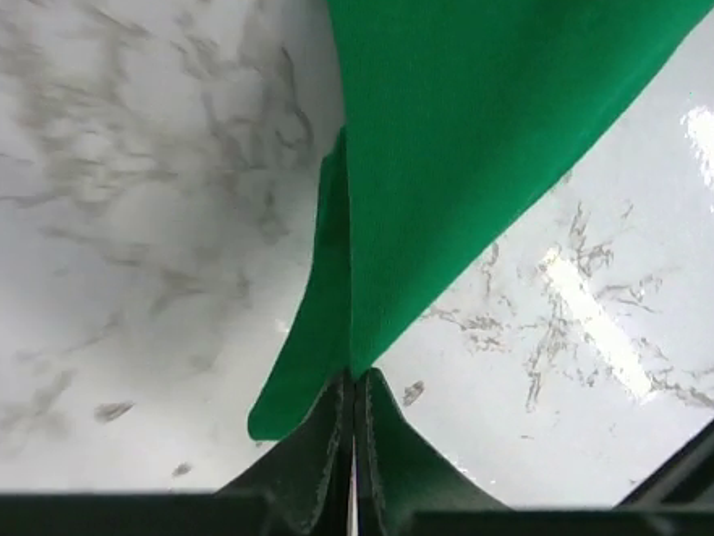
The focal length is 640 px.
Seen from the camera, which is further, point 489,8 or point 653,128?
point 653,128

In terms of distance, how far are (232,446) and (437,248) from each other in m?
0.106

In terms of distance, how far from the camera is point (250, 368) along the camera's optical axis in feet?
0.685

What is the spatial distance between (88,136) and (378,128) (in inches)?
3.00

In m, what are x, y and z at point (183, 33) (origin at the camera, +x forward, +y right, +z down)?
(0.167, -0.045, -0.061)

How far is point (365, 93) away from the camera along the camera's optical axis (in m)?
0.170

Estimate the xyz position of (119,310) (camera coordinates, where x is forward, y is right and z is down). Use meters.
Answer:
(0.188, -0.071, 0.013)

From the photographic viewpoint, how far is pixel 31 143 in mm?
165

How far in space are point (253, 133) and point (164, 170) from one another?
0.027m

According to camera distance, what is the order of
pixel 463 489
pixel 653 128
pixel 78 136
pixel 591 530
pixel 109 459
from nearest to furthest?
pixel 591 530, pixel 463 489, pixel 78 136, pixel 109 459, pixel 653 128

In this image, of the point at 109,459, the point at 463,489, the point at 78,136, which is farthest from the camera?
the point at 109,459

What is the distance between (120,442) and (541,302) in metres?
0.157

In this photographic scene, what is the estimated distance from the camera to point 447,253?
0.556ft

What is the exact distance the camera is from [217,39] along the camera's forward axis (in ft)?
0.559

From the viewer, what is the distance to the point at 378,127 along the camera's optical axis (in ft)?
0.552

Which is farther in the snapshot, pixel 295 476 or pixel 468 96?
pixel 468 96

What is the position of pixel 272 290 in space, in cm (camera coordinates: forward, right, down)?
(20.1, -2.7, 0.7)

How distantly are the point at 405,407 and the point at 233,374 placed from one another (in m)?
0.067

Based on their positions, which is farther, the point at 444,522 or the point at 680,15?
the point at 680,15

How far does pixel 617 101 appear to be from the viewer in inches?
7.56

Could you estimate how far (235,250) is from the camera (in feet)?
0.632

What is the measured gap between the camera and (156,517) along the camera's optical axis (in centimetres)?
3.3

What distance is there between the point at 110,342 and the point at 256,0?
0.348 ft
